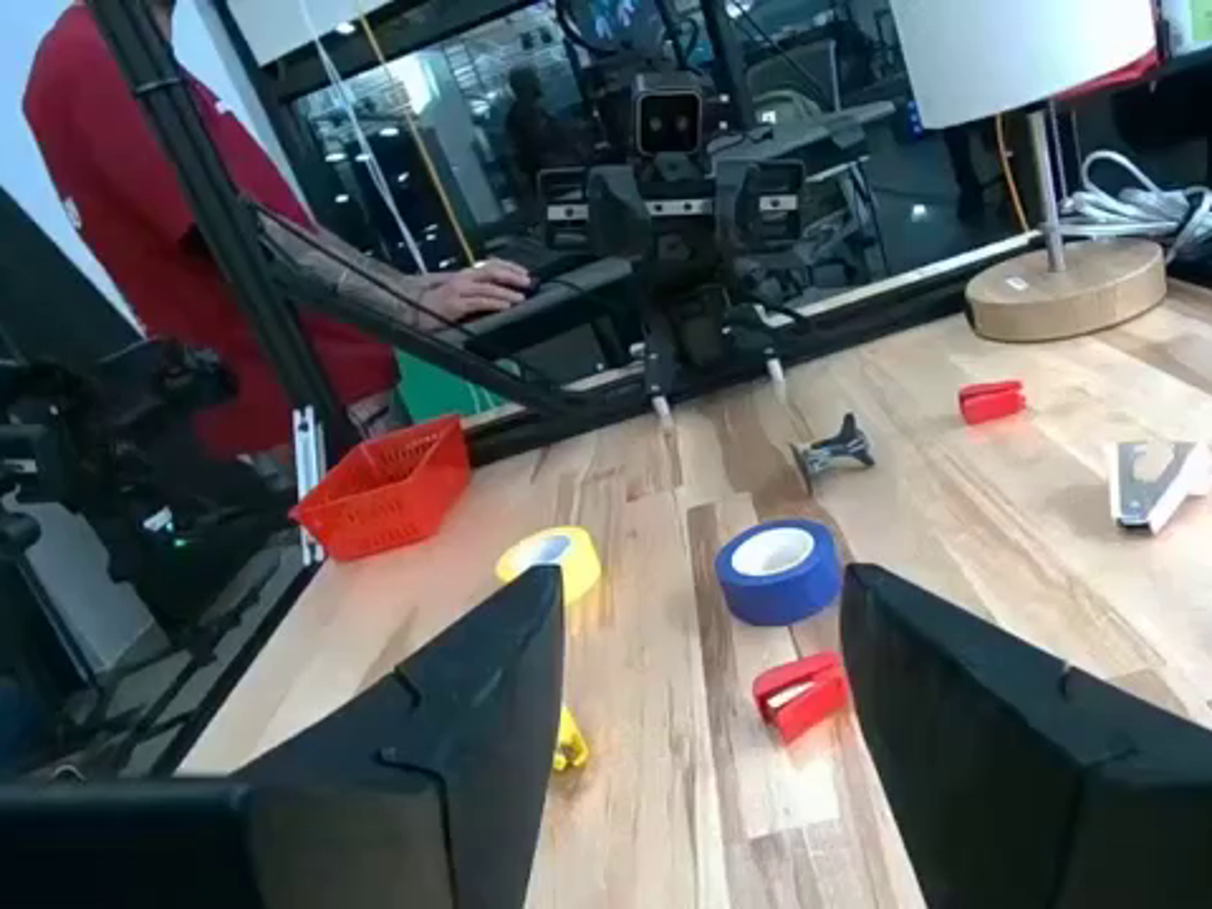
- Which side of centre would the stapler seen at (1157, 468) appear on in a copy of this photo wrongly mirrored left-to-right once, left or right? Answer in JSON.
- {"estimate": "left"}
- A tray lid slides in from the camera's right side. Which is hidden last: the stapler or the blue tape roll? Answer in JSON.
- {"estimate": "the blue tape roll"}
